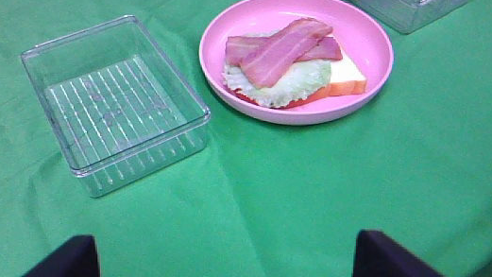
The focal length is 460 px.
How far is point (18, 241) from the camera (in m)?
0.402
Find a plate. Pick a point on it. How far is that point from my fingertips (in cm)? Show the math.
Where the fingertips would meet: pixel (223, 265), depth: about 12.1 cm
Plate: pixel (266, 12), depth: about 57.9 cm
Forward = object depth - fingertip depth = 57.9 - 12.1 = 45.8 cm
Right of the fingertips: about 5.3 cm
Down from the fingertips: about -19.3 cm
Straight-line distance = sqrt(forward^2 + right^2 + down^2) = sqrt(45.8^2 + 5.3^2 + (-19.3)^2) = 50.0 cm
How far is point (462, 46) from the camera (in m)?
0.550
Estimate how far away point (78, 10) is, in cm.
62.8
